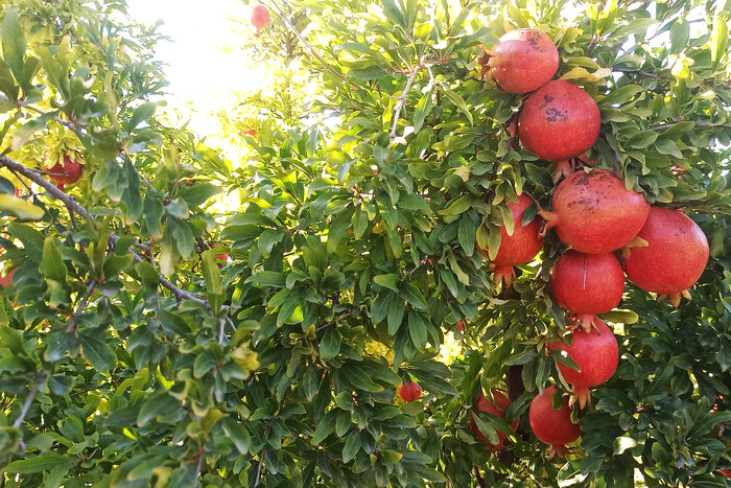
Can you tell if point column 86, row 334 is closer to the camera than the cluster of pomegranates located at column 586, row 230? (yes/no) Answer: Yes
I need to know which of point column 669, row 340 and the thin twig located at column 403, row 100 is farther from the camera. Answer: Point column 669, row 340
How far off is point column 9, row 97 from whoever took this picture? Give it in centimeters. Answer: Approx. 54.4 cm
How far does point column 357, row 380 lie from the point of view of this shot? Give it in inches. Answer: Approx. 26.9 in
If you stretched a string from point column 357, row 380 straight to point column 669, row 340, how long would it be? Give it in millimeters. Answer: Approx. 438 mm
